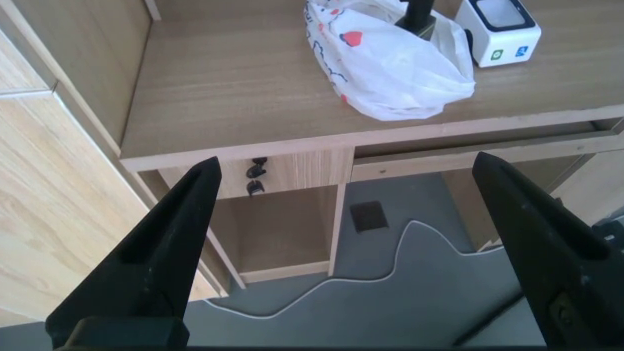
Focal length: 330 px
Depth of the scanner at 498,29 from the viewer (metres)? About 0.506 metres.
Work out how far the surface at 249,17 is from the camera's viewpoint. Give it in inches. 24.4 inches from the camera.
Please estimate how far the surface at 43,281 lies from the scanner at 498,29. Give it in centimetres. Just about 96.5 centimetres.
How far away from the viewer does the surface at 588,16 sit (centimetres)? 64.7 centimetres from the camera.
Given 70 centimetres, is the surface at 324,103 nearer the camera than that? yes
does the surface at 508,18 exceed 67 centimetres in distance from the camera no
